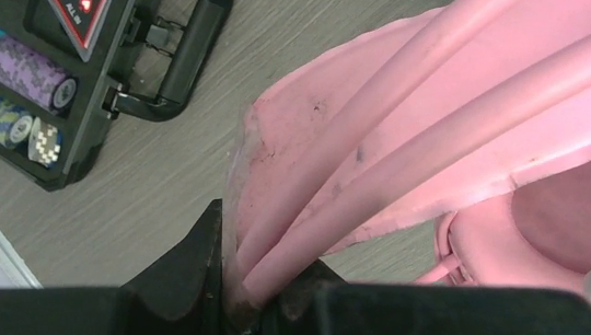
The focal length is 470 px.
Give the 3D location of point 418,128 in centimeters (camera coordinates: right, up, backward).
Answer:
(2.2, 0.7, -8.9)

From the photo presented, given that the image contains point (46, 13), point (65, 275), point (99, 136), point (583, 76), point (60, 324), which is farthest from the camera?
point (65, 275)

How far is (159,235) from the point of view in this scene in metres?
0.449

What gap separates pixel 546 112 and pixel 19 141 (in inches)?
16.73

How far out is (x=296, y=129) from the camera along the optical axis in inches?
3.72

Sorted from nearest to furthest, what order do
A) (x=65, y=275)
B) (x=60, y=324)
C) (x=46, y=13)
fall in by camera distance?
(x=60, y=324) < (x=46, y=13) < (x=65, y=275)

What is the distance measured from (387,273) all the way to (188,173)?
0.196 metres

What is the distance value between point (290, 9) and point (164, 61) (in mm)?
115

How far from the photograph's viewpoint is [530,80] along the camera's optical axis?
0.083m

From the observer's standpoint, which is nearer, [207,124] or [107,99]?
[107,99]

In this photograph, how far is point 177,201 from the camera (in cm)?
43.7

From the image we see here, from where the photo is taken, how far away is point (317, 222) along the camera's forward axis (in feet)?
0.285

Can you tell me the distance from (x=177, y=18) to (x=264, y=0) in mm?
73

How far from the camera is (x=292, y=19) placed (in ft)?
1.239

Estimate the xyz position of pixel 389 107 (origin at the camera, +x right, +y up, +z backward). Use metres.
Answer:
(0.017, 0.011, -0.089)

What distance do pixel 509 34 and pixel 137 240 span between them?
42.6cm

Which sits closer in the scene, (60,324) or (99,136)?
(60,324)

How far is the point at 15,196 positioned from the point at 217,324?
1.526 ft

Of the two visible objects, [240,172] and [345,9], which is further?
[345,9]

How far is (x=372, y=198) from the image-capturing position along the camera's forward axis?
8.5 centimetres

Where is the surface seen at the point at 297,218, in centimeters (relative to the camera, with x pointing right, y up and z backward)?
(0.0, -1.0, -9.2)

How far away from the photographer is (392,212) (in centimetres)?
8.8

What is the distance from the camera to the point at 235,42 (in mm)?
390
